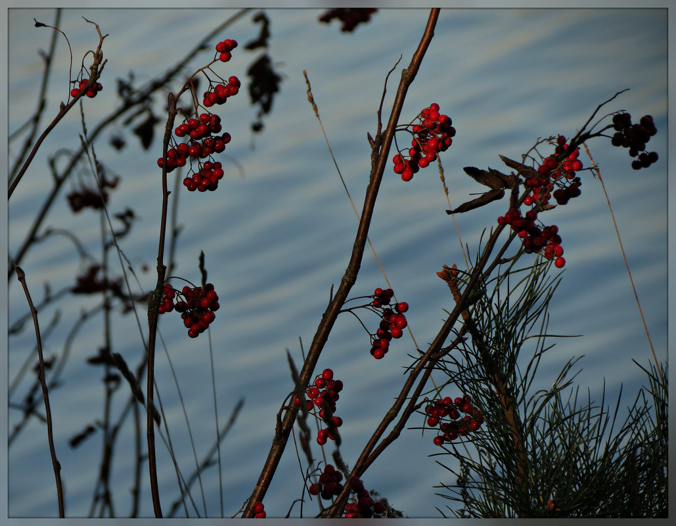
[request] Please estimate the real-world length of the bunch of red berries on stalk @ 203,132, taking its longest visible dimension. Use a full sentence.
[reply] Physically, the bunch of red berries on stalk @ 203,132 is about 12 centimeters in length.
[request] Between the thin twig @ 625,256 and the bunch of red berries on stalk @ 203,132, which is nearer the lens? Use a full sentence.
[reply] Checking the bunch of red berries on stalk @ 203,132 against the thin twig @ 625,256, the one with less depth is the bunch of red berries on stalk.
